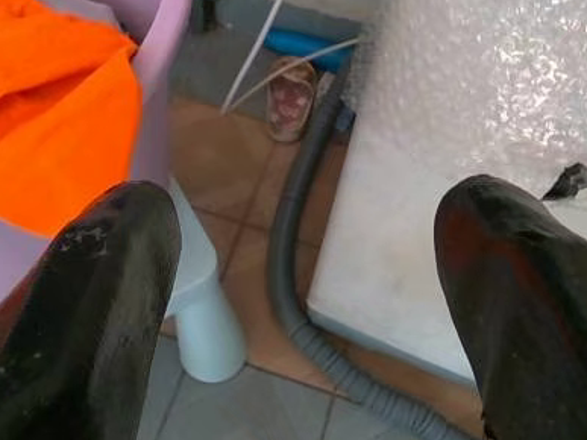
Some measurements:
the spot at [522, 70] compared to the spot at [357, 76], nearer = the spot at [522, 70]
range offset the spot at [583, 43] behind the spot at [501, 226] = 8 inches
the spot at [279, 79] distance to camera = 40 inches
estimated 3D distance, the spot at [279, 79] to the spot at [501, 226] = 37 inches
the spot at [325, 252] camera depth = 26 inches
distance the spot at [226, 150] to the spot at [583, 43] = 29 inches
